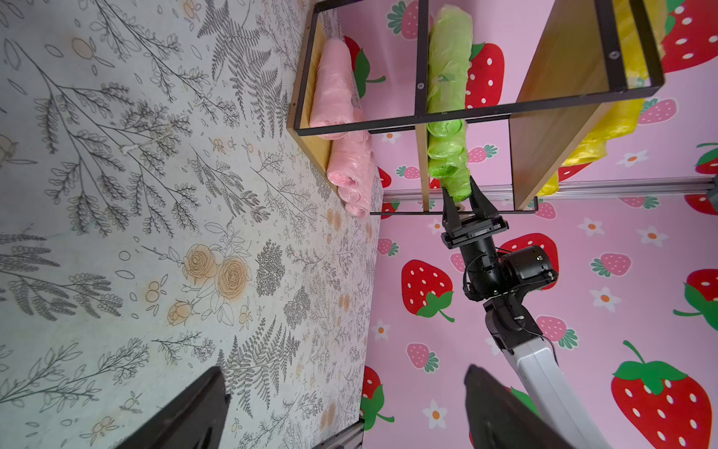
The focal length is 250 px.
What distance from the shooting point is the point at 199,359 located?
8.24 inches

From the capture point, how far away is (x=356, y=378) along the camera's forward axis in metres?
0.61

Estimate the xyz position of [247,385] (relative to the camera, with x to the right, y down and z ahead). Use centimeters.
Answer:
(-10.7, 14.8, 26.2)

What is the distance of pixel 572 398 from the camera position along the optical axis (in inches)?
13.82

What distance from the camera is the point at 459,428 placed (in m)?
0.63

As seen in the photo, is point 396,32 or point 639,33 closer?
point 639,33

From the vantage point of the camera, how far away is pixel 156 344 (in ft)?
0.58

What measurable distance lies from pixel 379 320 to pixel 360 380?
18.8 centimetres

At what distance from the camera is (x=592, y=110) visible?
25.0cm

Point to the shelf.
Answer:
[559,96]

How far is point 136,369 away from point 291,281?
0.607 ft

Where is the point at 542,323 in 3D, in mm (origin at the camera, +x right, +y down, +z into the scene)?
(525, 231, 685)

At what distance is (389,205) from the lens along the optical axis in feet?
3.16

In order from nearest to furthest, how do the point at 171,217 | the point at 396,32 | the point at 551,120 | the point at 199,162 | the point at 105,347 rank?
1. the point at 105,347
2. the point at 171,217
3. the point at 199,162
4. the point at 551,120
5. the point at 396,32

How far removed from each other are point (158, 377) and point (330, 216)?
1.055 feet

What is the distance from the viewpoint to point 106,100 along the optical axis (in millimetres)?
149

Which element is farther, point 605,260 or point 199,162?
point 605,260

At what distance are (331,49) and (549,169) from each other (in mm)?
352
